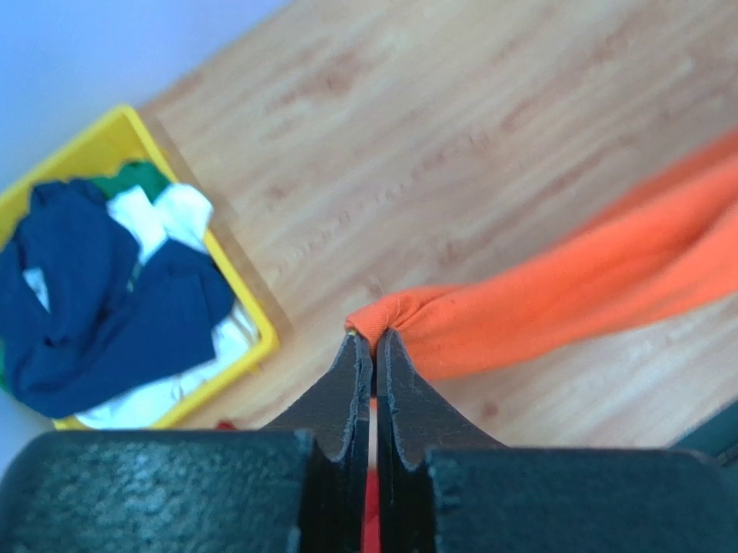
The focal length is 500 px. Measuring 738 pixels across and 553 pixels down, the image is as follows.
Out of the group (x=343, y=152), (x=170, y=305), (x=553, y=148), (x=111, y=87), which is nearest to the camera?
(x=170, y=305)

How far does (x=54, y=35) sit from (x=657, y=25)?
0.685m

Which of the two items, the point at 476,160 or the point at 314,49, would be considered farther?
the point at 314,49

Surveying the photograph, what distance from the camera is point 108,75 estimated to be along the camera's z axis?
63.5 centimetres

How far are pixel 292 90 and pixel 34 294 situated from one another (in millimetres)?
382

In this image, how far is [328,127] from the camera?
0.620 m

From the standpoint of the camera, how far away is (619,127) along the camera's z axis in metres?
0.544

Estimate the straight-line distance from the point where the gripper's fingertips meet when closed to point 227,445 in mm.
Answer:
117

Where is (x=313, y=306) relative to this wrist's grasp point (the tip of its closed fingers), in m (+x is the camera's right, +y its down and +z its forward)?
(-0.065, 0.013, 0.414)

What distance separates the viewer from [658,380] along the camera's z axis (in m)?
0.470

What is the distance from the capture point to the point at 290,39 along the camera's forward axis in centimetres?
66.8

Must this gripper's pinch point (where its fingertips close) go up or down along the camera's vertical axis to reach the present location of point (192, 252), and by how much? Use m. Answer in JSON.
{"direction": "up", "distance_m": 0.047}

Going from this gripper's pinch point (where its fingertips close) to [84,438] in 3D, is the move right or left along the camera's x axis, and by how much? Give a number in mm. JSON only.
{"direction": "left", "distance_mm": 21}

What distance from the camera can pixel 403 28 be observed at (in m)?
0.636

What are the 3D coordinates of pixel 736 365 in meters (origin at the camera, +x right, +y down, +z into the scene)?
(0.347, 0.085, 0.460)

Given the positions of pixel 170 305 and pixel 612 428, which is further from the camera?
pixel 170 305

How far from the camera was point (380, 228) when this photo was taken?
1.872 feet

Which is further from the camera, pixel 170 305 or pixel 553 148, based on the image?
pixel 553 148

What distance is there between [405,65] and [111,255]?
406mm

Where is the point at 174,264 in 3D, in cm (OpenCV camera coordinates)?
(-20.7, -1.3, 53.2)

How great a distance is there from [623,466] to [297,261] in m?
0.559

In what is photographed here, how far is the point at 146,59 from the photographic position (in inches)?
25.38

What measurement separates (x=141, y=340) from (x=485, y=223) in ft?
1.262

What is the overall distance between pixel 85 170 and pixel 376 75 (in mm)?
390

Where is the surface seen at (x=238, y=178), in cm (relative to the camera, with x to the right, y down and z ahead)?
(-16.3, -12.3, 62.7)

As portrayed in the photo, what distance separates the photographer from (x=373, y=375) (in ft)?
0.351

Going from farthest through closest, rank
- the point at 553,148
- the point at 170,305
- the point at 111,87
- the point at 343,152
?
the point at 111,87 → the point at 343,152 → the point at 553,148 → the point at 170,305
